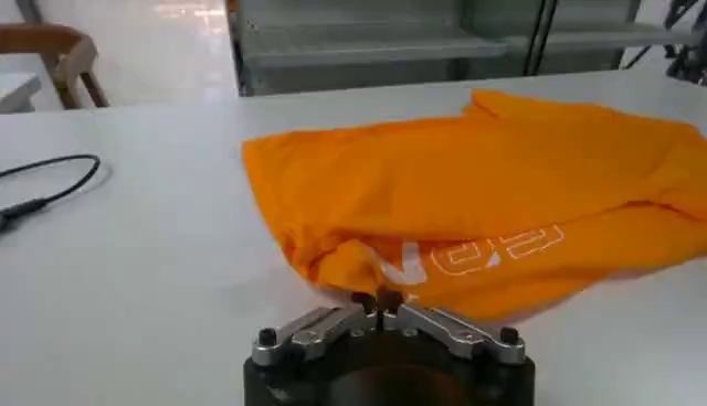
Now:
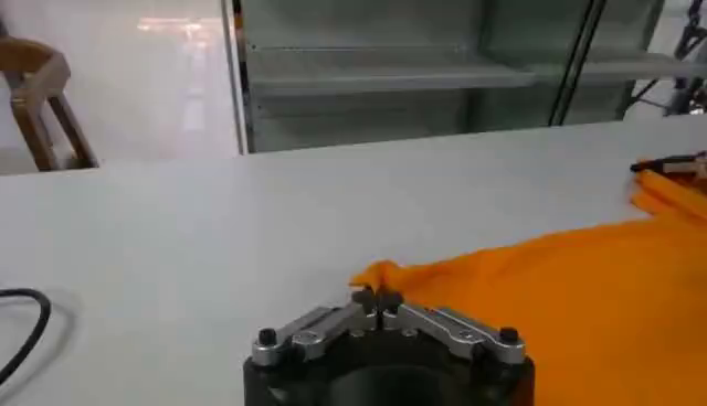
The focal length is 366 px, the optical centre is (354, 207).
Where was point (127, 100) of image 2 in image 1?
[145, 79]
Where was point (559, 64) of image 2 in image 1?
[527, 36]
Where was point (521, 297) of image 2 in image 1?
[374, 162]
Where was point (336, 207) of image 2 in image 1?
[280, 127]
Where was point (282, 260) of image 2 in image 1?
[236, 151]
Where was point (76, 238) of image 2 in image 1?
[110, 141]
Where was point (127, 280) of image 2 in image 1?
[141, 159]
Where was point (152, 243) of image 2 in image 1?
[157, 143]
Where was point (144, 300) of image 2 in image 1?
[151, 167]
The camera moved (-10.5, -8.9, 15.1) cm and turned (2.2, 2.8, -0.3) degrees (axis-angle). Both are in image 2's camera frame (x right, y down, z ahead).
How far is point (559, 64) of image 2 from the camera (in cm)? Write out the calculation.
Same point in image 1: (527, 36)
Lens distortion: small
Without the rotation = (527, 36) rotated by (-2.2, -2.8, 0.3) degrees = (504, 57)
Shift in x = 504 - 559 = -55 px
Pixels from centre = 504 - 354 = 150 px
Depth = (focal length * move right - pixels from centre * move ahead) / shift = (366 * (-10.5) - 150 * 15.1) / (-55) = (-3843 - 2265) / (-55) = -6108 / (-55) = 111.1 cm
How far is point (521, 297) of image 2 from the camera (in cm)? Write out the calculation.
Same point in image 1: (374, 162)
Lens distortion: small
Without the rotation = (374, 162) rotated by (-2.2, -2.8, 0.3) degrees = (356, 176)
Shift in x = 356 - 521 = -165 px
Pixels from centre = 356 - 354 = 2 px
Depth = (focal length * move right - pixels from centre * move ahead) / shift = (366 * (-10.5) - 2 * 15.1) / (-165) = (-3843 - 30.2) / (-165) = -3873.2 / (-165) = 23.5 cm
